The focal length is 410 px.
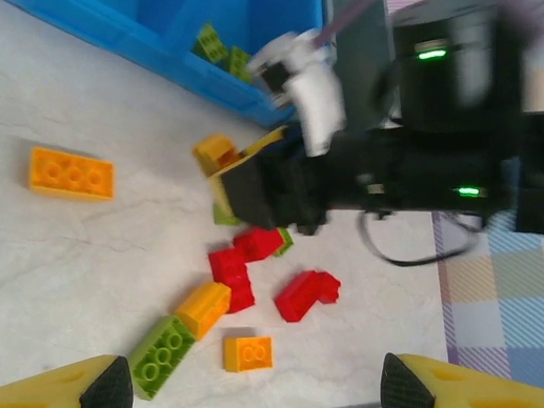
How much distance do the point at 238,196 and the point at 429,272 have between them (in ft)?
1.929

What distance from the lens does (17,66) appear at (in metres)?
0.322

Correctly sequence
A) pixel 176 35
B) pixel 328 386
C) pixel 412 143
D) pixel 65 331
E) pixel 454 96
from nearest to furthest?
1. pixel 454 96
2. pixel 412 143
3. pixel 65 331
4. pixel 176 35
5. pixel 328 386

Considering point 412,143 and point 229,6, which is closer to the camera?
point 412,143

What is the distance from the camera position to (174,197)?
1.321 ft

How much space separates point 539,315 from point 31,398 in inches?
34.15

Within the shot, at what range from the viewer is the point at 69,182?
31.0cm

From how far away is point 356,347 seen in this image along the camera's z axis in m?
0.559

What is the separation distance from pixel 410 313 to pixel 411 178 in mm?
502

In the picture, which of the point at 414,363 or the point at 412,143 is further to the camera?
the point at 412,143

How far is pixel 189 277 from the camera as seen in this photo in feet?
1.292

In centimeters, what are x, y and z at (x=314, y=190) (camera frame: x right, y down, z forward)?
(2.8, -0.9, 28.4)

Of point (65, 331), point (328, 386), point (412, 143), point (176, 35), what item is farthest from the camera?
point (328, 386)

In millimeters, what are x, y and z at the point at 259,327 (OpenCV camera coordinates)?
(-14, 134, 443)

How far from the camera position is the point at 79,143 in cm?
34.5

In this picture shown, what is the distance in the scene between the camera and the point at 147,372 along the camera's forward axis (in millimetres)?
324

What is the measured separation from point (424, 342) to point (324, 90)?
0.568 metres

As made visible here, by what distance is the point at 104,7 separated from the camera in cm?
32.8

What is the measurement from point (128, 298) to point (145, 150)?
0.139 meters

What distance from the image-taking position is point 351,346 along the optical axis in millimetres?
554

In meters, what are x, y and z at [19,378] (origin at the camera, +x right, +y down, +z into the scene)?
(-0.175, 0.121, 0.272)

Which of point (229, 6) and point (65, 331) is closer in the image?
point (65, 331)

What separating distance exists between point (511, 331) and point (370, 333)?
0.350m
